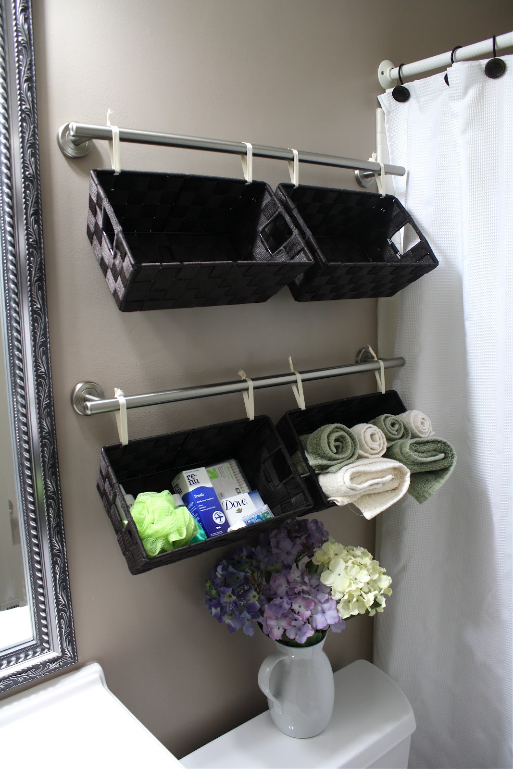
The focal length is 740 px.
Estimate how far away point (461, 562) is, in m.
1.42
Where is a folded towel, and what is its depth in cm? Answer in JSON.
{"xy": [367, 484], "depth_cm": 115.8}
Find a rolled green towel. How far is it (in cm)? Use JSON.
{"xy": [424, 464], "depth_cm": 123.8}
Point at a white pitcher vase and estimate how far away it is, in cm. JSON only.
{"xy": [298, 689], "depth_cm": 122.2}
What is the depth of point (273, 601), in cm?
117.7
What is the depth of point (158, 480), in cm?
117.1
